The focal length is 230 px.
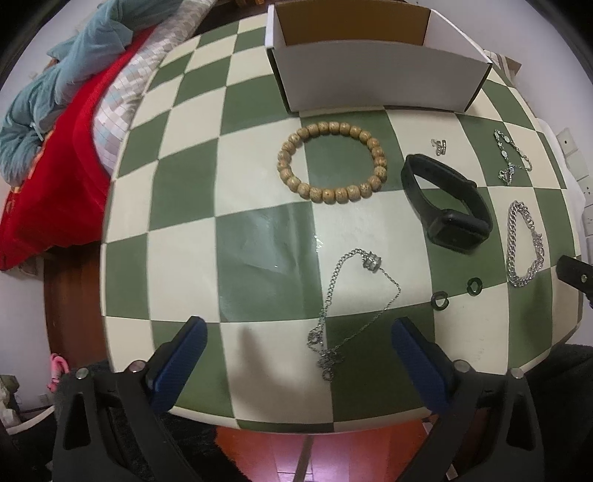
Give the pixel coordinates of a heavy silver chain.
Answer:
[524,244]

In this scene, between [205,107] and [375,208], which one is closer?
[375,208]

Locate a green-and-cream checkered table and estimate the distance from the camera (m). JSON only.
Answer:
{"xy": [259, 259], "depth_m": 0.157}

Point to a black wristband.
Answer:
[447, 207]

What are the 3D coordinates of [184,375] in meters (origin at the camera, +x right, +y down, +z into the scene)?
(-0.049, 0.053, 0.078)

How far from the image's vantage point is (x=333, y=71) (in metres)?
0.126

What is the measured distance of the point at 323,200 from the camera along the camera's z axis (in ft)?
0.507

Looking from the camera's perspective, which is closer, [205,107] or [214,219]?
[214,219]

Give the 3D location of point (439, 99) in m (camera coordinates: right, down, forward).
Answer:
(0.127, -0.137, 0.141)

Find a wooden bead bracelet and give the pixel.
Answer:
(332, 162)

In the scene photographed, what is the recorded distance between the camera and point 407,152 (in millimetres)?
153

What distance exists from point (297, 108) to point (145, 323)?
233 millimetres

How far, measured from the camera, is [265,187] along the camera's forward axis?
16.6 centimetres

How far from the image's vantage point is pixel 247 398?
14.2 cm

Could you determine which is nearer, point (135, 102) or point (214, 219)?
point (214, 219)

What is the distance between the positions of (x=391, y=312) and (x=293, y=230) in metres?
0.087

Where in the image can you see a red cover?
(48, 178)

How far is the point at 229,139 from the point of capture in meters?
0.179

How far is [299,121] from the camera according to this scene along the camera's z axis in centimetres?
17.1

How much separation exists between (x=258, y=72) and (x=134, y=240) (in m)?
0.222

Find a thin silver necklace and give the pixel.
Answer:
(352, 307)

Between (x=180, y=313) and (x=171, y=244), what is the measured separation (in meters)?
0.058

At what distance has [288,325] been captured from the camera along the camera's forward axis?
0.483ft
